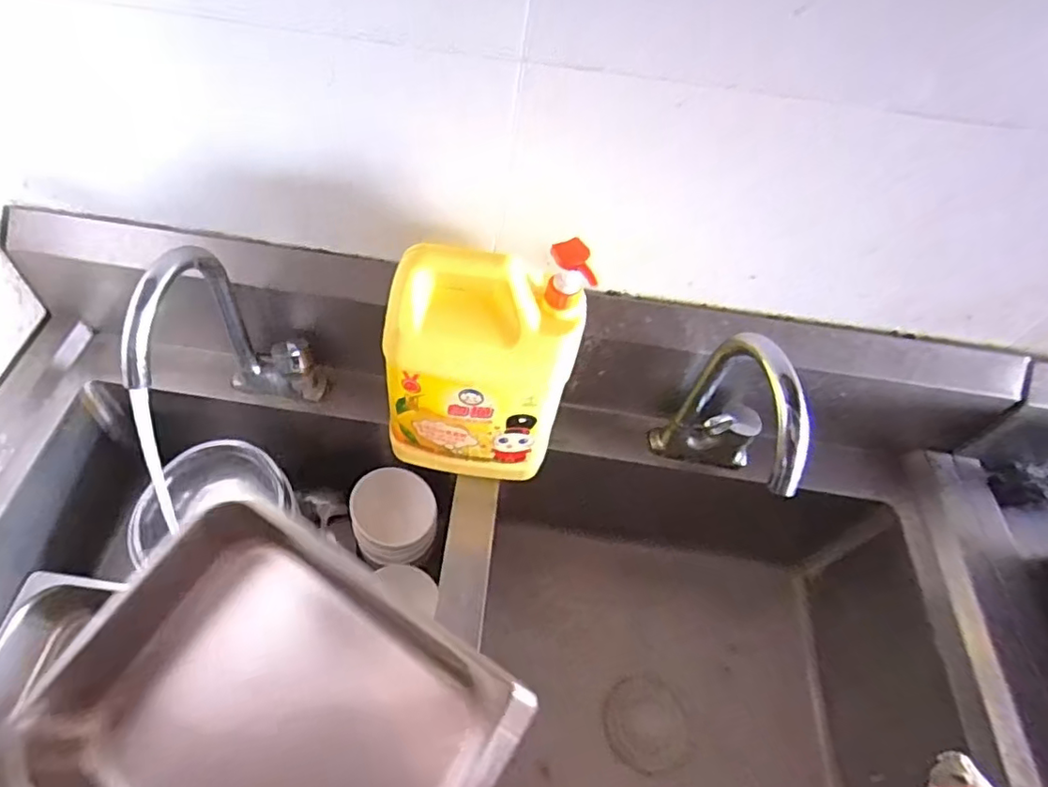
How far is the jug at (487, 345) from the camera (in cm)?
63.8
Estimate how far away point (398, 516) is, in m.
0.809
